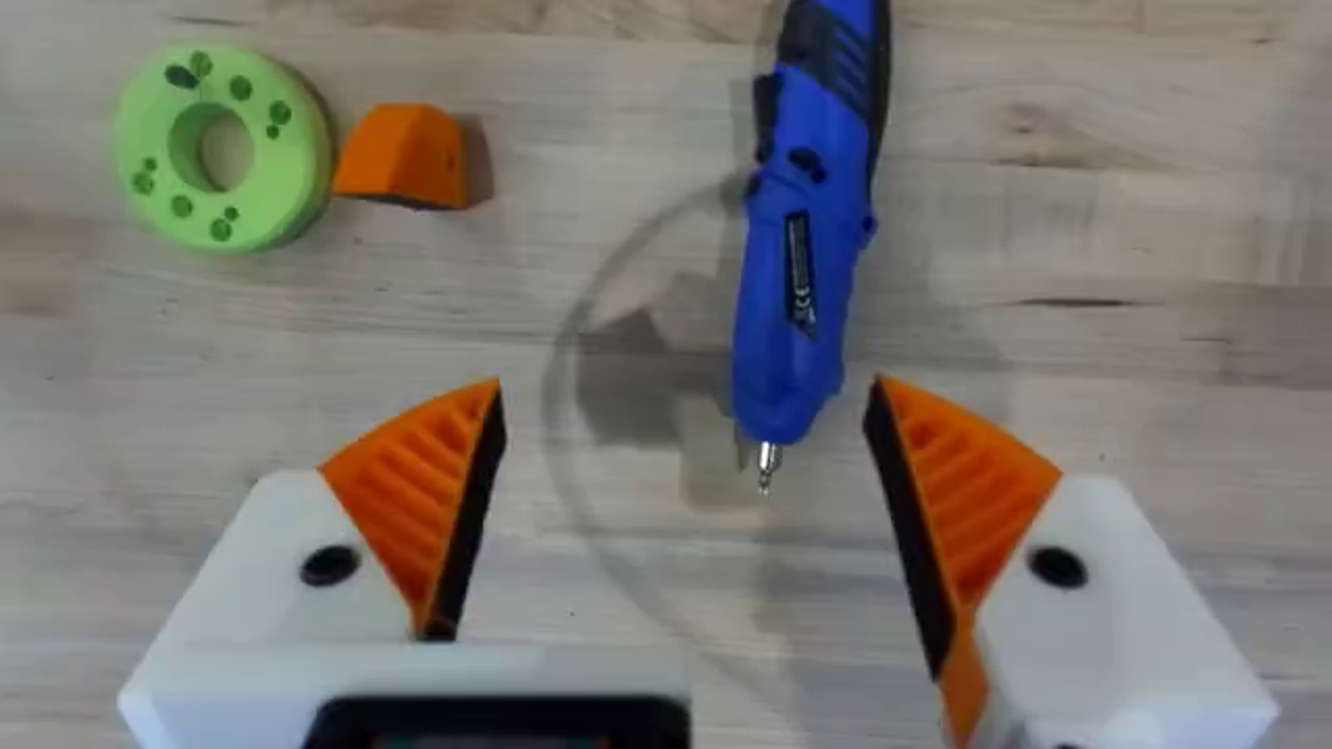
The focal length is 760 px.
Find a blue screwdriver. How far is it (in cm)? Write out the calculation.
Location: (821, 96)
Endpoints: (747, 240), (861, 249)
Size in pixels = √((861 - 747)² + (249 - 240)²) = 114 px
True size ≈ 4.7 cm
Distance from the camera = focal length · true size / size in pixels = 760 · 4.7 / 114 = 31.3 cm
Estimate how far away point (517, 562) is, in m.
0.37
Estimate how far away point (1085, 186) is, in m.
0.33
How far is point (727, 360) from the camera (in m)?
0.35
